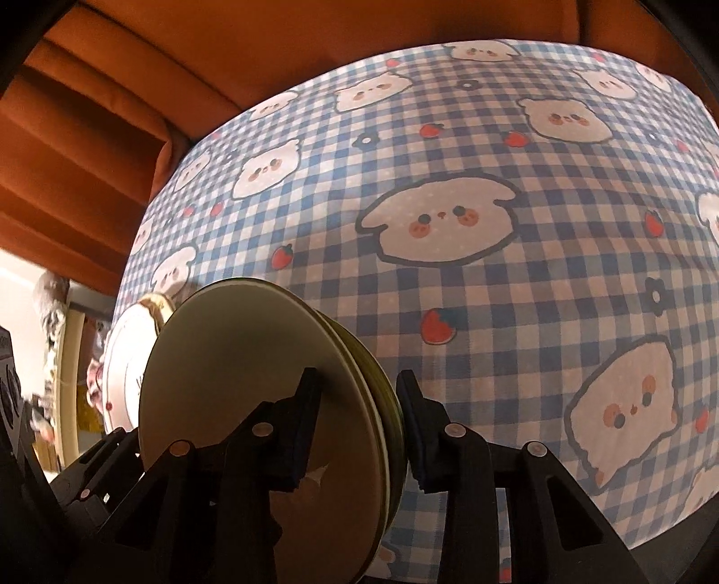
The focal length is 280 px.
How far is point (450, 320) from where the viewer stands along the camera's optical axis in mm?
163

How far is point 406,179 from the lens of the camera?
0.205 metres

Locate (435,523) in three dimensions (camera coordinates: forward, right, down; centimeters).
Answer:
(12.8, 4.8, 13.3)

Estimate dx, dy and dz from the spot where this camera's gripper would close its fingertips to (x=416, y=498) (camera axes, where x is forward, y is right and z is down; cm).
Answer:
(0.9, 3.5, 8.1)

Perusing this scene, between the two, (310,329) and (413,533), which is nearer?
(310,329)

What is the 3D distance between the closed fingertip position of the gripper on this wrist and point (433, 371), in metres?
0.053

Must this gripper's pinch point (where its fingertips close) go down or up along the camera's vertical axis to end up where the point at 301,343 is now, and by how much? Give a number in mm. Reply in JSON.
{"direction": "up", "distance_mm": 22}

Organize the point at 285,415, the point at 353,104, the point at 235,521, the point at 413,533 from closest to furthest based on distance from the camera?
the point at 235,521, the point at 285,415, the point at 413,533, the point at 353,104

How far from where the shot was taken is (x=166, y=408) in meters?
0.110

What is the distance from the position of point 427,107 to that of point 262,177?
19.9 cm

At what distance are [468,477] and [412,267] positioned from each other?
0.144 metres

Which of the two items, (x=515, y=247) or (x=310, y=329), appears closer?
(x=310, y=329)

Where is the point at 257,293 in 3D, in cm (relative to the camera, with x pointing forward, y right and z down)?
(9.5, -3.6, -0.5)

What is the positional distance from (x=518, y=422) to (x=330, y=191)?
0.752 feet

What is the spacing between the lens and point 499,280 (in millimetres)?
158

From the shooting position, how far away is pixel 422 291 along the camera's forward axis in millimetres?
175

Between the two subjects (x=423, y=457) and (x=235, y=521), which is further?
(x=423, y=457)

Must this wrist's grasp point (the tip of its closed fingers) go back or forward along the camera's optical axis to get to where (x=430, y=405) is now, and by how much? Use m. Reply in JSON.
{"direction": "back", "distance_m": 0.040}

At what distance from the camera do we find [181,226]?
32.9 centimetres

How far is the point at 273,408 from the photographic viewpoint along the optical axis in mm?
88

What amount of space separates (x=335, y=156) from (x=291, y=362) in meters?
0.215

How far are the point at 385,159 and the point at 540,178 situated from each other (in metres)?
0.134

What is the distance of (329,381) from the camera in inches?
4.19

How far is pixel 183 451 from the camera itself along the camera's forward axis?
6.1 centimetres

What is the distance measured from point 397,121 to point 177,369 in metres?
0.279

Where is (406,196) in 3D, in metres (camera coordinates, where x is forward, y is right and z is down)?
(0.200, 0.038, -0.087)

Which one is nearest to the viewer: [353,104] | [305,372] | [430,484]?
[430,484]
